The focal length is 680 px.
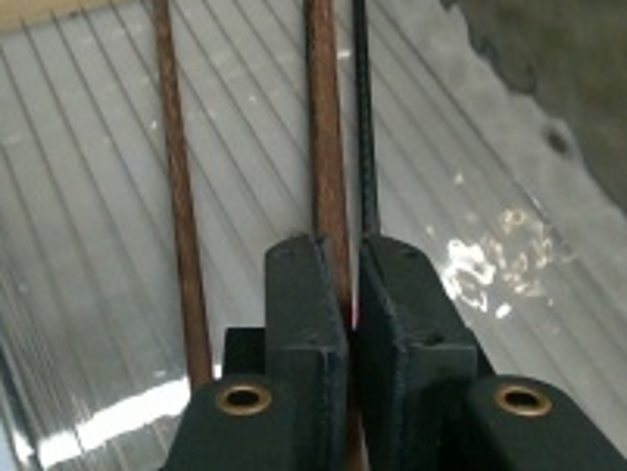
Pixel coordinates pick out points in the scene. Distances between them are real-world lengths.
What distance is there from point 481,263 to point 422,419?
0.133 meters

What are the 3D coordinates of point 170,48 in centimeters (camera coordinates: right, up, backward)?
(-4.9, 6.3, -22.8)

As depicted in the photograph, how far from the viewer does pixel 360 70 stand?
0.765 ft

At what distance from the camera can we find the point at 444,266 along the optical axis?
20.1 cm

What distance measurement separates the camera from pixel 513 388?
73 millimetres

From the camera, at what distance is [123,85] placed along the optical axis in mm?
219

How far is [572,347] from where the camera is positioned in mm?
193

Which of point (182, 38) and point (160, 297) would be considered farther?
point (182, 38)

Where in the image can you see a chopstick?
(319, 63)

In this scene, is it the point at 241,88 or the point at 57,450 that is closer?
the point at 57,450

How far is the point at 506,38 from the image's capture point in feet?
0.677

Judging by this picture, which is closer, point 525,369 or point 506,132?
point 525,369

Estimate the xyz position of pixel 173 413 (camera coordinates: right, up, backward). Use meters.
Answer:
(-0.036, -0.045, -0.170)

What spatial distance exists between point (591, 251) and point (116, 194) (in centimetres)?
14.0

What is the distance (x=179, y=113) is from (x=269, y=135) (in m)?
0.030

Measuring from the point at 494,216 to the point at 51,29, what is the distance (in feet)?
0.520

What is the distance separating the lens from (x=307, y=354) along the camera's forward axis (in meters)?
0.076

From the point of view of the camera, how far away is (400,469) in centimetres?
7.6
